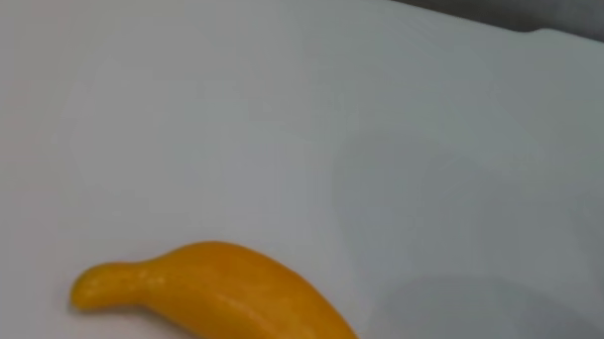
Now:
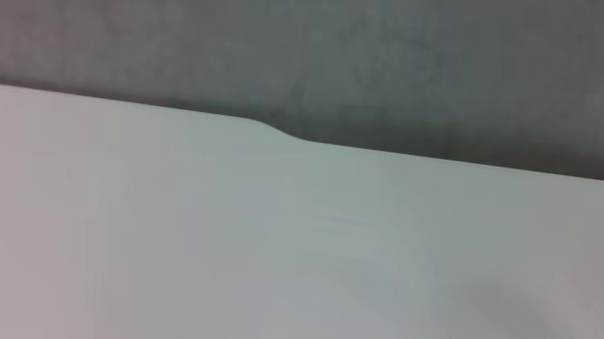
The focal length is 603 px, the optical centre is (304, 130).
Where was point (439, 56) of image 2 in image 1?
out of view
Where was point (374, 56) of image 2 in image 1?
out of view
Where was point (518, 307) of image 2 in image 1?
[404, 136]
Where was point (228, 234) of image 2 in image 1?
[72, 24]
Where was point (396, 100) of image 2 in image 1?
out of view
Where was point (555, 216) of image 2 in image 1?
[461, 57]
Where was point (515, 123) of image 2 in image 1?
out of view
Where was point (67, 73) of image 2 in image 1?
out of view
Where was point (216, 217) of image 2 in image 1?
[60, 5]
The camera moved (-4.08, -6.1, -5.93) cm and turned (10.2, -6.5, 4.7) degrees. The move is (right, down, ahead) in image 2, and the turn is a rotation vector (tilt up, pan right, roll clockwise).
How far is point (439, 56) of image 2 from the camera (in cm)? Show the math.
In image 1: out of view, so can't triangulate
Depth by eye: about 56.1 cm
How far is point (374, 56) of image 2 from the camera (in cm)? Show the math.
In image 1: out of view, so can't triangulate
Depth by eye: about 56.1 cm
